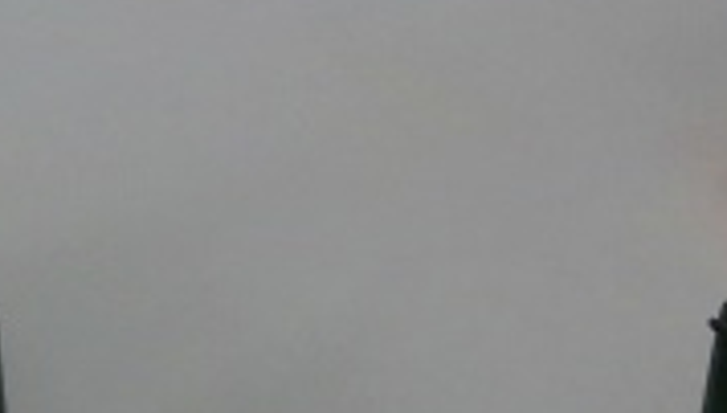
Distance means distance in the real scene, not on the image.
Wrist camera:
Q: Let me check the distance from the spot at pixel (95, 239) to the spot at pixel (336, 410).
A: 8.5 cm
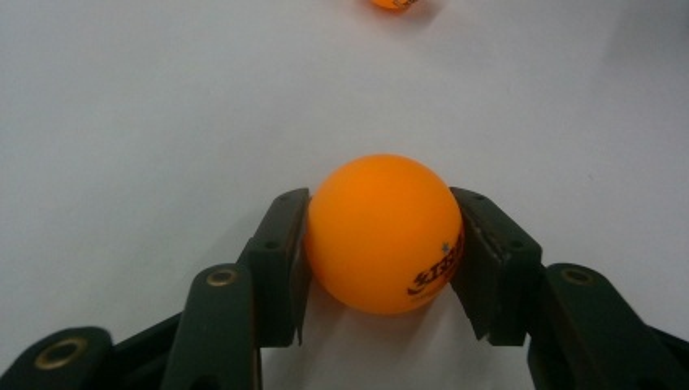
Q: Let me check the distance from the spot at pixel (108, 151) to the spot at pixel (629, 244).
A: 18.1 cm
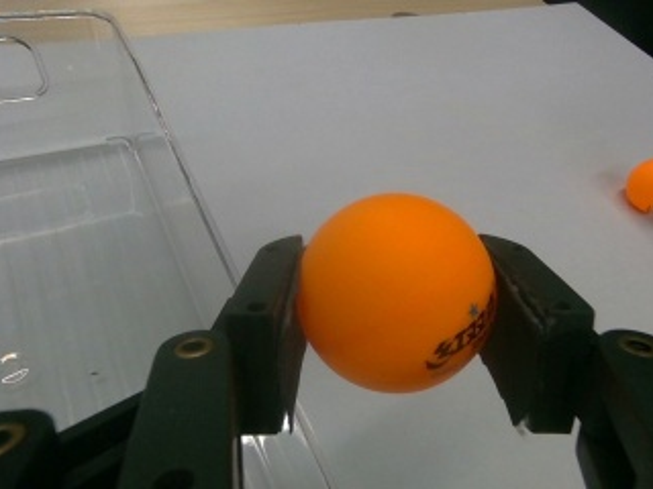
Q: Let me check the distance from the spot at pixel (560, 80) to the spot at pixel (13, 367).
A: 47.0 cm
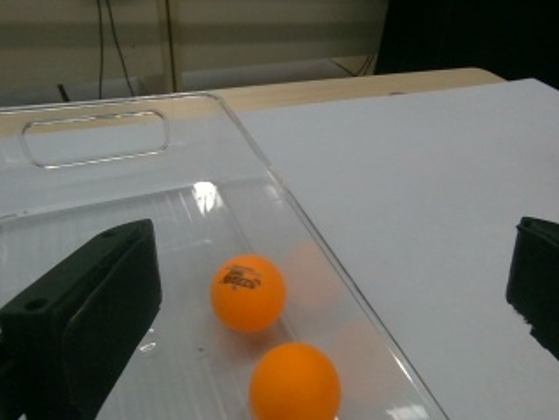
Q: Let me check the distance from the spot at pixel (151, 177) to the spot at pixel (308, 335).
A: 16.8 cm
